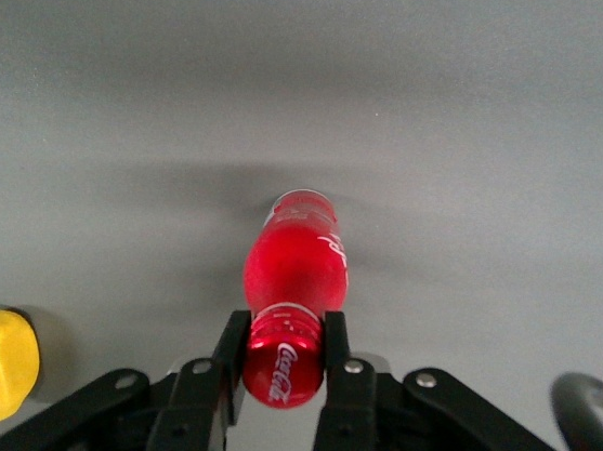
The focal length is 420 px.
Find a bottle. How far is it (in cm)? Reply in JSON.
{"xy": [295, 273], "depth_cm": 17.2}
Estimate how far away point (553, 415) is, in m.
0.33
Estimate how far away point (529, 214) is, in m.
0.30
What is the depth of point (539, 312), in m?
0.32
